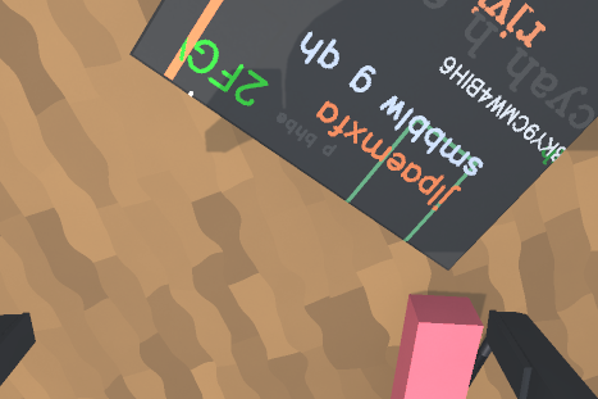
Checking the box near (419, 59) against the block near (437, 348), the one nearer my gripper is the box.
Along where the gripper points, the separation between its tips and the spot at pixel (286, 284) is 9.0cm.
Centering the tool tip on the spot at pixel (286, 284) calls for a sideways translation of 0.2cm to the right.
